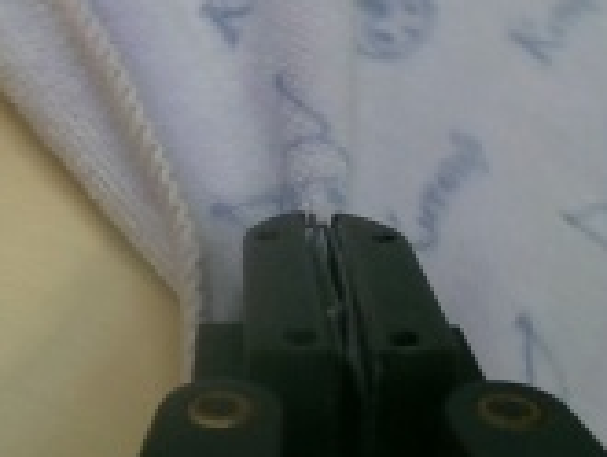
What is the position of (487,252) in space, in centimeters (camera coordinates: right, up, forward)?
(3.4, -0.5, 15.2)

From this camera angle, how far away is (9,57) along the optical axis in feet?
0.38

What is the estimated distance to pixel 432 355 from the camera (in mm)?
80

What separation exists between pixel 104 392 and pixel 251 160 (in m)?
0.04

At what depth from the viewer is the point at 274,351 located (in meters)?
0.08

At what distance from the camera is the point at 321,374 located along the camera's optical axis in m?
0.08

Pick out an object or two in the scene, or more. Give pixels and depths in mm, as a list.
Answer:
- cloth (568,68): 177 mm

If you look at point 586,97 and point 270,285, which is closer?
point 270,285

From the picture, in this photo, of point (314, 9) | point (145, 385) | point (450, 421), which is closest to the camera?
point (450, 421)

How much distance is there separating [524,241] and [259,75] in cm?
6.3

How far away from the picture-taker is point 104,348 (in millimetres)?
109

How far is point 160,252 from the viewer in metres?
0.11

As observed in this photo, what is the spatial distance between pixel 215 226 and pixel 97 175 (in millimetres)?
18

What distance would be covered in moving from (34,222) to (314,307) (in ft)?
0.16

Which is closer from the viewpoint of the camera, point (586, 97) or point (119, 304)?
point (119, 304)

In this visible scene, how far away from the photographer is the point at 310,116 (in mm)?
127

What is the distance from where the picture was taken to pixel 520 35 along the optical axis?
6.92 inches

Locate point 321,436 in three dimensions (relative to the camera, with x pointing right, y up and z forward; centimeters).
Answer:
(0.2, -2.1, 8.1)
